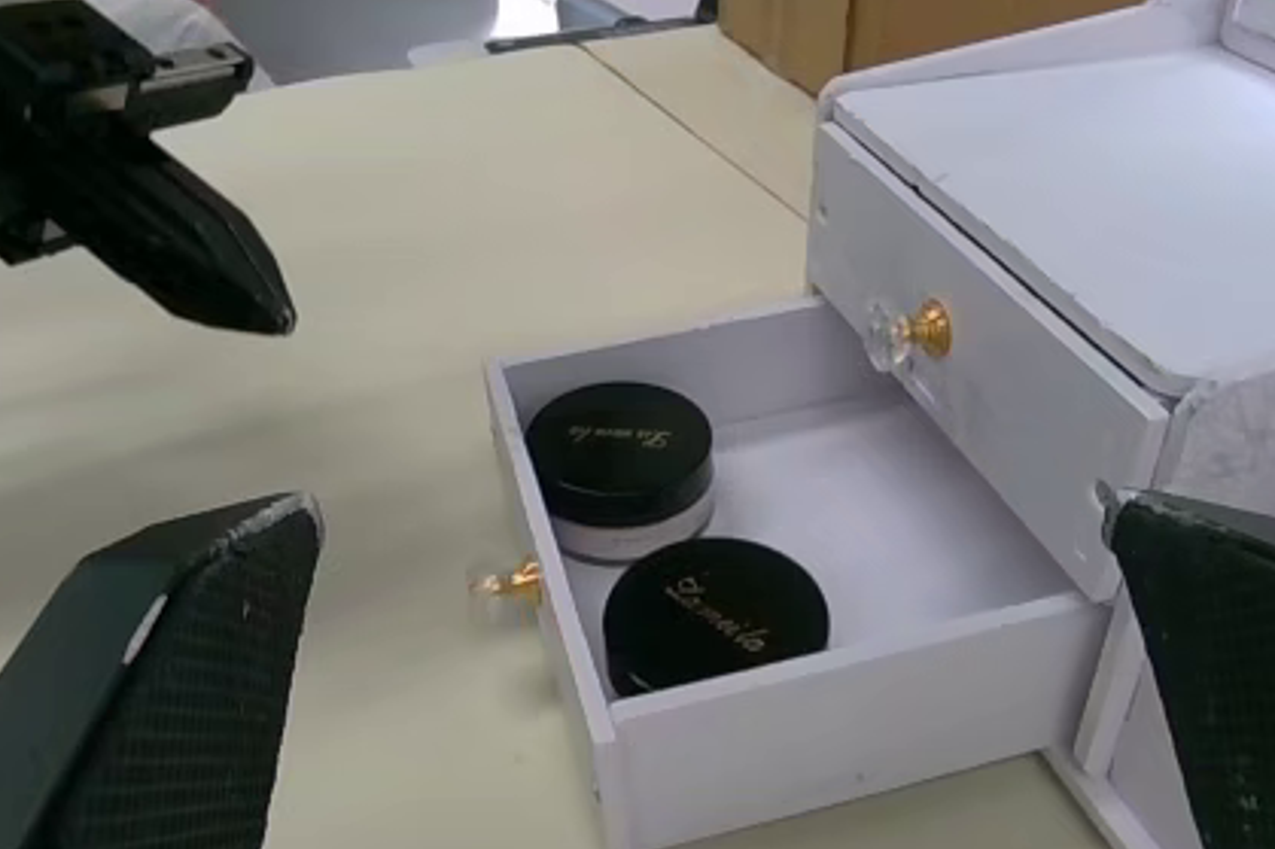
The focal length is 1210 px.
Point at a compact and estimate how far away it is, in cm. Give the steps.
Location: (710, 610)
Endpoints: (605, 632), (815, 582)
Size in the image = sqrt((815 - 605)^2 + (632 - 582)^2) = 216 px
True size: about 5.0 cm
Distance = focal length * true size / size in the image = 1210 * 5.0 / 216 = 28.0 cm
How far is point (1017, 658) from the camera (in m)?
0.255
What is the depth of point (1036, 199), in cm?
27.1
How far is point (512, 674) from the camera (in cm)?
31.4
